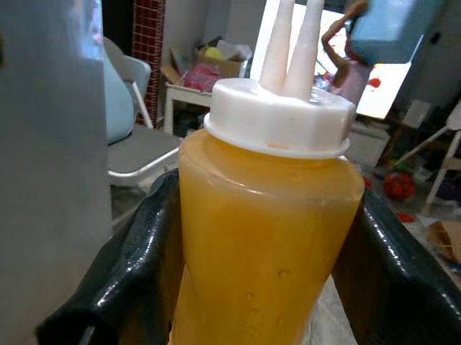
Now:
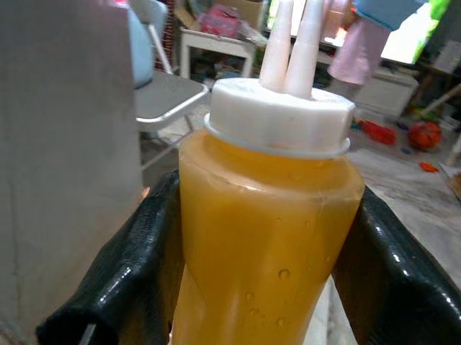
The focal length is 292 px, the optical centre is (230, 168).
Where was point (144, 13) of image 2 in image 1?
[127, 71]
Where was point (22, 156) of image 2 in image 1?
out of view
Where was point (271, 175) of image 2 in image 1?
moved
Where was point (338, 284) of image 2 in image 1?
on the gripper
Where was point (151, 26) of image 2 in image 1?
[134, 83]
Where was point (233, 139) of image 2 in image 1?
moved
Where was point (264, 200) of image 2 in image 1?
moved
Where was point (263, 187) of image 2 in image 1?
moved
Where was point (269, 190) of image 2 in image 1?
moved
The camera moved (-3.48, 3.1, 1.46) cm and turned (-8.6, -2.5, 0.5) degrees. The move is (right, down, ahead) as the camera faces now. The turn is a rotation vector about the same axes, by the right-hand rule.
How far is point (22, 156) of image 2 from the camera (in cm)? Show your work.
Match in image 1: out of view, so can't triangulate
Estimated depth: about 37.3 cm
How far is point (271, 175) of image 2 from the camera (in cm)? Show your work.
Match in image 1: it moved, so can't triangulate
Estimated depth: about 6.2 cm
